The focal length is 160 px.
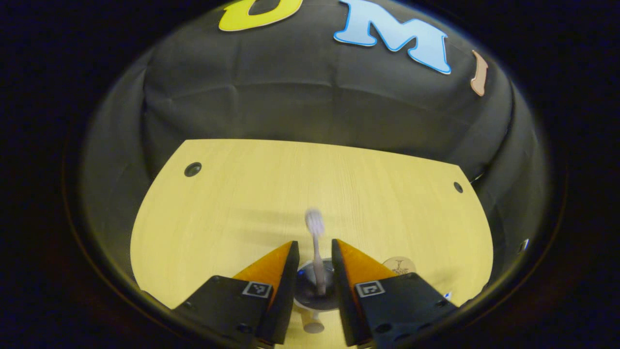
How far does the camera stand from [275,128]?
0.471 meters

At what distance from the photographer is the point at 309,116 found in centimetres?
44.2

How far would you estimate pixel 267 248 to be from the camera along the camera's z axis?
21.0 cm

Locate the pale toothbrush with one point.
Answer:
(316, 237)

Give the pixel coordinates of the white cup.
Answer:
(315, 291)

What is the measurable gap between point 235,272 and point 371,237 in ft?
0.771

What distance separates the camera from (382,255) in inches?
8.20

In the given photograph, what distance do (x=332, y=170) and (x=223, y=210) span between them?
255 millimetres

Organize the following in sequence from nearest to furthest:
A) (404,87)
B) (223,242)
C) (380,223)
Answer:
1. (223,242)
2. (380,223)
3. (404,87)

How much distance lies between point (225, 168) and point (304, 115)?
291 millimetres

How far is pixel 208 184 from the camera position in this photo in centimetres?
29.4

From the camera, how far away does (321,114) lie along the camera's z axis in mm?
437

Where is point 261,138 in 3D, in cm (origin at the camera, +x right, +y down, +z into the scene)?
(-16.6, -14.6, 49.1)

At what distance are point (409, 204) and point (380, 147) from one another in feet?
0.920

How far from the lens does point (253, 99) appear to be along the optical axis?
15.78 inches

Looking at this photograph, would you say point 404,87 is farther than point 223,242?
Yes

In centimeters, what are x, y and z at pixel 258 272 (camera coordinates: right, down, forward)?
(-3.6, 7.6, 8.3)

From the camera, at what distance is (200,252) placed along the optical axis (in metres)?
0.179

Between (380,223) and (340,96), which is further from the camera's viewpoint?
(340,96)
